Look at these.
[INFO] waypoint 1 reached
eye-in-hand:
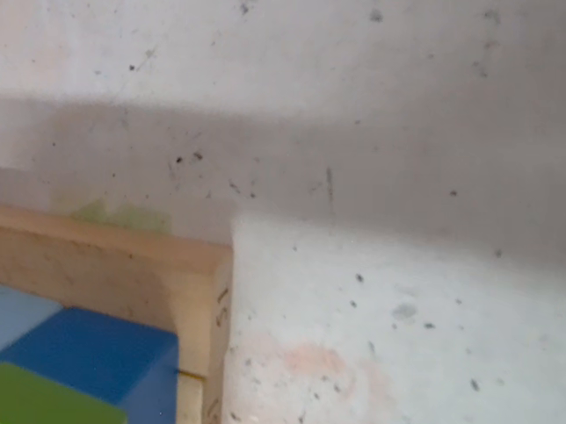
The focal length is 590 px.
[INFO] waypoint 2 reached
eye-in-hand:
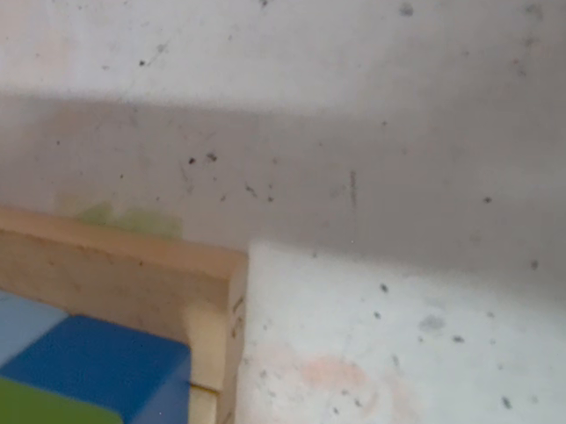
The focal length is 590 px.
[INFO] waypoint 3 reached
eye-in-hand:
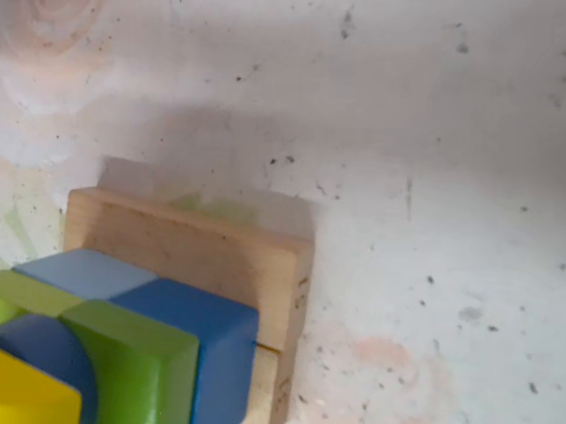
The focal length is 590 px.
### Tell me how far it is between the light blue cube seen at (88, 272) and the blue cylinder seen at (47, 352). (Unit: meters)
0.041 metres

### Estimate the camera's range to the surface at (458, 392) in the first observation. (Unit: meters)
0.138 metres

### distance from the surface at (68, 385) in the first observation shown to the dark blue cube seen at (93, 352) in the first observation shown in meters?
0.013 metres

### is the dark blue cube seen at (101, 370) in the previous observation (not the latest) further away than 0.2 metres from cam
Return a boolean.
False

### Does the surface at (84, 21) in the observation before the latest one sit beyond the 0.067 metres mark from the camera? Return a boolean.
True

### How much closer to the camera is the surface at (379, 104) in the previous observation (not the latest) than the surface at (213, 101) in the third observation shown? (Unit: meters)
0.048 metres

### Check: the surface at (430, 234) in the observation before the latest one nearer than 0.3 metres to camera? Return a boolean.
True

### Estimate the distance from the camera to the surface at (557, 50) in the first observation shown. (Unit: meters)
0.119 metres

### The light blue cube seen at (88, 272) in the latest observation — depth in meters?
0.153 metres

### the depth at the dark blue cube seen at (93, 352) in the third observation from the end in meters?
0.121 metres

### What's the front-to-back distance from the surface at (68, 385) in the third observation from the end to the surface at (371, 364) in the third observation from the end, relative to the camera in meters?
0.032 metres

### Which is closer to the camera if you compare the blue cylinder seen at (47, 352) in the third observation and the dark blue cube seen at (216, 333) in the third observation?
The blue cylinder

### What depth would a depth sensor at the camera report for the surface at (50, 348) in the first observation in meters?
0.120 metres

